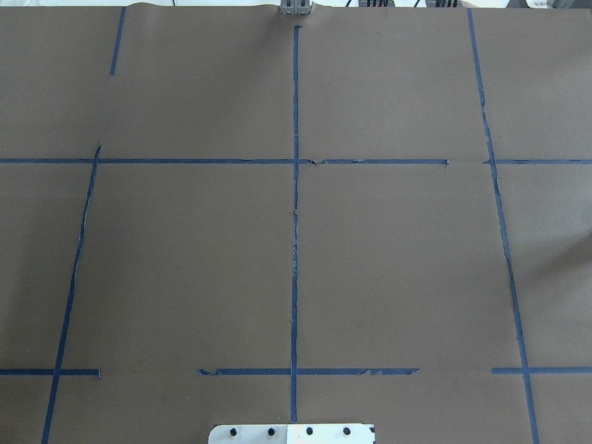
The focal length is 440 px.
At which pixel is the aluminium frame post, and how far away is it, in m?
(295, 0), 0.989 m
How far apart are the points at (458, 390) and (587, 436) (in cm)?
21.8
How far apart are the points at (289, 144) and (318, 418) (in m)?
0.518
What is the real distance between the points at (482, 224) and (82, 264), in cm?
76.3
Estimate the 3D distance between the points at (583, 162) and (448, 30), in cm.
41.5
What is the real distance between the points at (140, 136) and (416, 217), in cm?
58.6
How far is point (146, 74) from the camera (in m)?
0.970
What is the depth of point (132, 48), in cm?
98.6
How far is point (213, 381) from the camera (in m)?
0.749
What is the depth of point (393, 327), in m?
0.785
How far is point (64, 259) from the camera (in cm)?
82.2
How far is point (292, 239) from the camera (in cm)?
84.4
